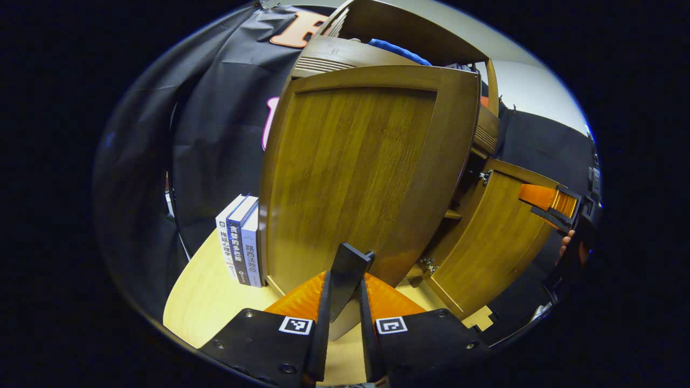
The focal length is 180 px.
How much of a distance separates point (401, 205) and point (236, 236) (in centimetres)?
35.6

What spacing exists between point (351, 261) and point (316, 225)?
8.3cm

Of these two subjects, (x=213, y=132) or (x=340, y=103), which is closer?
(x=340, y=103)

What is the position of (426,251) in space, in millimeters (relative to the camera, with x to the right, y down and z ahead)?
(298, 231, 549)

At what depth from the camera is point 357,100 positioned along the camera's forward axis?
13.5cm

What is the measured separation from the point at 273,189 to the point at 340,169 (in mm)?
164

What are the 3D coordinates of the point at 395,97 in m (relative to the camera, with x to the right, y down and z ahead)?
(0.039, -0.085, 0.107)

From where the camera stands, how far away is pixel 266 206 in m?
0.290

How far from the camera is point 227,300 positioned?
31.1 cm

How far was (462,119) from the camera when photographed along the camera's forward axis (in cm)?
7.4

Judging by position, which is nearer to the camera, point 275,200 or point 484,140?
point 275,200

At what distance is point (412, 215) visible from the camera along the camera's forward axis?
0.357ft

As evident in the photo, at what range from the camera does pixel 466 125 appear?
74 mm

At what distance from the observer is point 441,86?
0.078 m

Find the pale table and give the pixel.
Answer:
[205, 302]

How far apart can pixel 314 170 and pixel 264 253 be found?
27.2 cm

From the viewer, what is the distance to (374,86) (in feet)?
0.381

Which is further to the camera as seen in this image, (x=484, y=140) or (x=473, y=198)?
(x=473, y=198)
